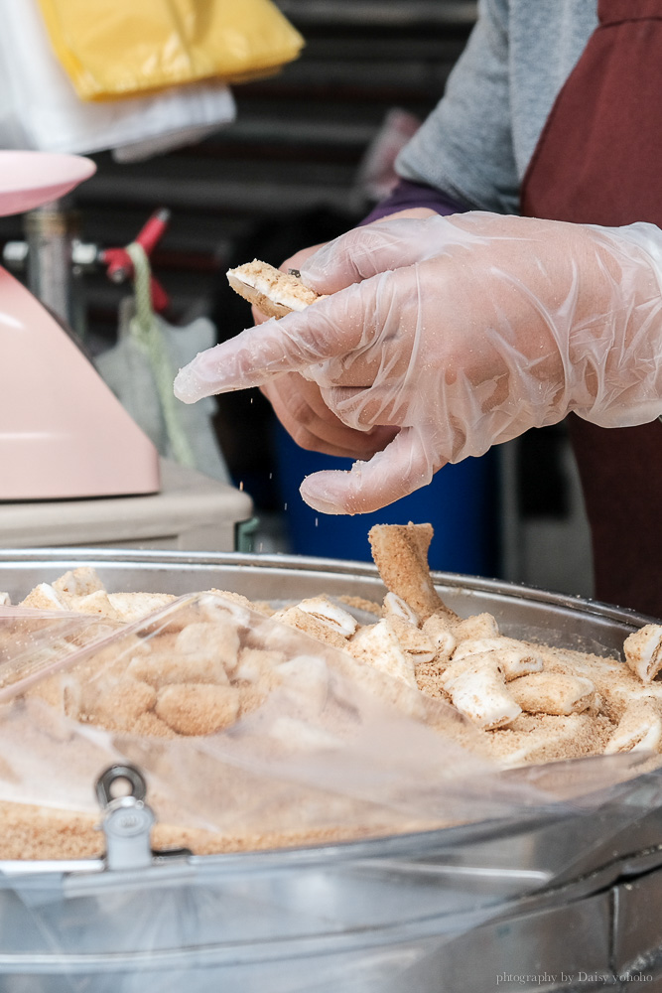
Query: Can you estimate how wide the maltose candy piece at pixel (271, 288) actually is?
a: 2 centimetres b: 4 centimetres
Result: a
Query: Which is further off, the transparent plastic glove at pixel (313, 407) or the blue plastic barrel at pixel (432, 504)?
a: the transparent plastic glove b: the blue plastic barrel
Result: b
